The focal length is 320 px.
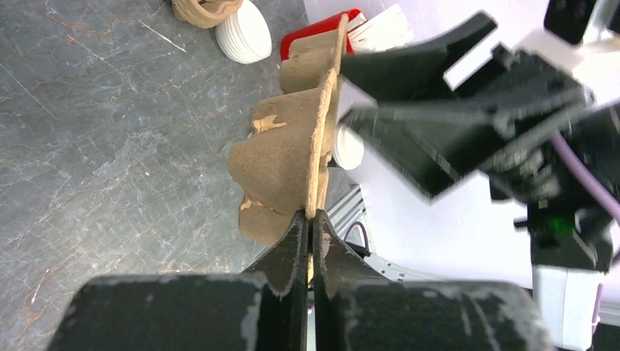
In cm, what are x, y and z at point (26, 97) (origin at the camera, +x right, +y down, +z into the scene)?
(-28.7, -7.9, 31.2)

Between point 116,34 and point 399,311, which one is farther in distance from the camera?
point 116,34

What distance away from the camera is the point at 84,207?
346mm

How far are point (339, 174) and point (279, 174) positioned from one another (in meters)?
0.63

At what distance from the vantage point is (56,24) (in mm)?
334

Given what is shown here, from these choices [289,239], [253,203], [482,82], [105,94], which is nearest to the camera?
[289,239]

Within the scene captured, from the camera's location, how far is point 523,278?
2.376ft

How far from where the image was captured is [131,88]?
1.291ft

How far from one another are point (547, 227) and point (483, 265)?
22.45 inches

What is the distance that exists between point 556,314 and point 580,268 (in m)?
0.14

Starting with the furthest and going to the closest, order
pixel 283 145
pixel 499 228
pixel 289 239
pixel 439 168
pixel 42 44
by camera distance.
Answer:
pixel 499 228, pixel 42 44, pixel 439 168, pixel 283 145, pixel 289 239

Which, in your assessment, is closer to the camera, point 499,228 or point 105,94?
point 105,94

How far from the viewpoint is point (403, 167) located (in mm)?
201

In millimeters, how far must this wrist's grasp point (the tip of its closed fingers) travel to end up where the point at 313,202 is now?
20

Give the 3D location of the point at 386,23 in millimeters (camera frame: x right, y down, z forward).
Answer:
(131, -280, 577)

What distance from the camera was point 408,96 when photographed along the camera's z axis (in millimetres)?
263

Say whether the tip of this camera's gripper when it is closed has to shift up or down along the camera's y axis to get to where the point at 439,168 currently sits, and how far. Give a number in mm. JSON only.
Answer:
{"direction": "up", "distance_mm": 24}

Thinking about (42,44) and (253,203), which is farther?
(42,44)

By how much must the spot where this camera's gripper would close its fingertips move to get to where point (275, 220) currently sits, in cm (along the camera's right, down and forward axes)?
(-1.9, 0.5, 1.9)

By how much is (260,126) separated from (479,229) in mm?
706

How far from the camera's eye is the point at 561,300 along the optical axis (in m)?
0.36

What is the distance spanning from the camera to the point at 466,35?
236 mm

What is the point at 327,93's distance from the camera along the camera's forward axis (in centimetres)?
15.8

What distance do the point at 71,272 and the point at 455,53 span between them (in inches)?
16.85

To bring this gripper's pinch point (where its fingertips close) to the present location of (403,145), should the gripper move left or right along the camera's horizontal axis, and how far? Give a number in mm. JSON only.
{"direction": "right", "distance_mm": 57}

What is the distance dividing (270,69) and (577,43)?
487 mm

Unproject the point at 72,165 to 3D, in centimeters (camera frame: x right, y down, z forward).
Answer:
(-26.3, -1.2, 34.0)
